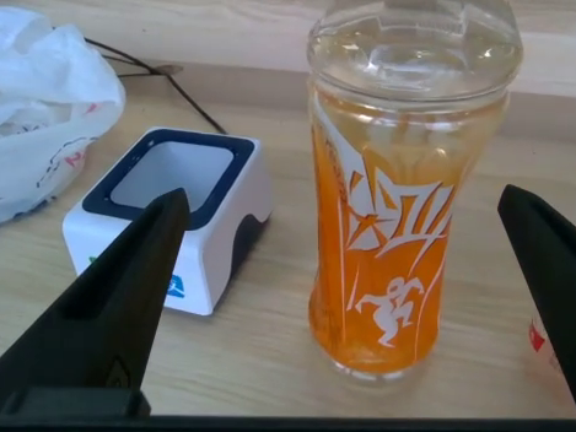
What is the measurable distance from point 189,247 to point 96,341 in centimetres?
14.0

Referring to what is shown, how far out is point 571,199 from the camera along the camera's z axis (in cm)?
31.7

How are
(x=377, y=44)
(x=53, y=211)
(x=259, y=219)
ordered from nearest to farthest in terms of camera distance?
(x=377, y=44)
(x=259, y=219)
(x=53, y=211)

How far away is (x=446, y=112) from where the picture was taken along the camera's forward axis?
10.5 centimetres

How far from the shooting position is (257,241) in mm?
295

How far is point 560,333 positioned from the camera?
86 mm

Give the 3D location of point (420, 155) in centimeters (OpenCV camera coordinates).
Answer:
(3.9, -1.8, 11.6)

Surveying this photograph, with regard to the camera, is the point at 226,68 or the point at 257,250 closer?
the point at 257,250

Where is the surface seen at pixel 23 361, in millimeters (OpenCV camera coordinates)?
(-43, 24, 68)

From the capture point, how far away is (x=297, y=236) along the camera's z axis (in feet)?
0.986

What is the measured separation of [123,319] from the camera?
8.0cm

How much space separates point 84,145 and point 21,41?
118 millimetres

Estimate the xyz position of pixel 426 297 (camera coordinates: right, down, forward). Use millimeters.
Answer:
(61, 36, 173)

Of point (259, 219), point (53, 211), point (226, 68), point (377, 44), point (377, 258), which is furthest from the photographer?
point (226, 68)

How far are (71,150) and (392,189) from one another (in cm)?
30.2

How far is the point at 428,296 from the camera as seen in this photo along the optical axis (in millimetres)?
173

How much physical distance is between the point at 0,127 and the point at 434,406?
49.3cm

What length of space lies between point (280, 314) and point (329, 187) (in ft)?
0.431

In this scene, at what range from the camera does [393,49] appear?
0.336 ft

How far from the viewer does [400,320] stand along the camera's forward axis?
6.76 inches

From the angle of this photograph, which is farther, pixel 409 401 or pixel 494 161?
pixel 494 161

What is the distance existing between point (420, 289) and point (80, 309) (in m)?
0.130
